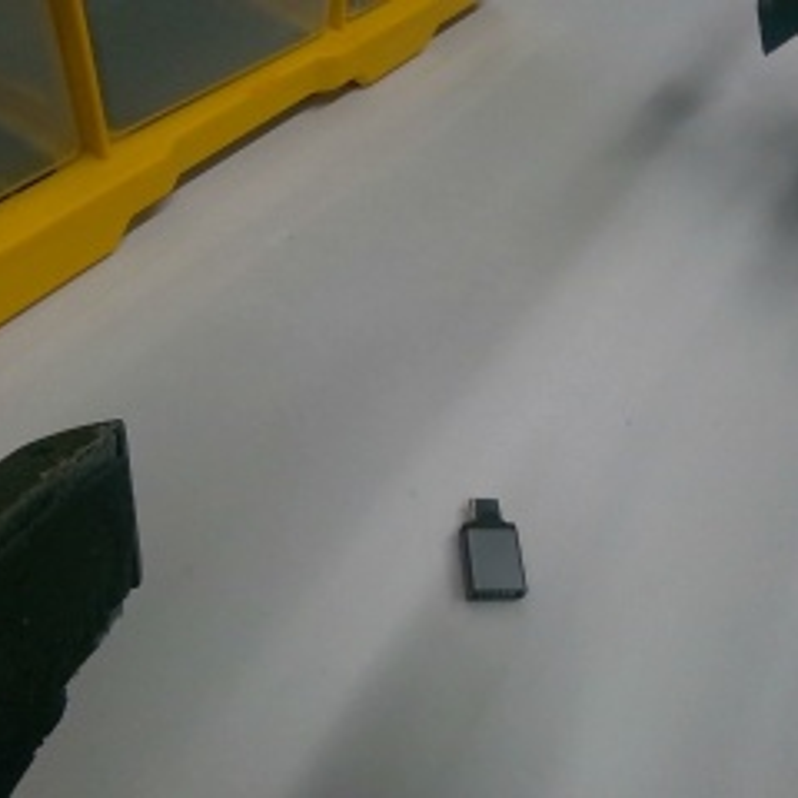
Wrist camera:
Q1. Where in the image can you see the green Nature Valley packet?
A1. I'd need a view that shows the green Nature Valley packet, and this one doesn't.

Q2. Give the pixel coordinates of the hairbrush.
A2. I can't find the hairbrush in this picture.

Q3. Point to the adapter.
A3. 493,556

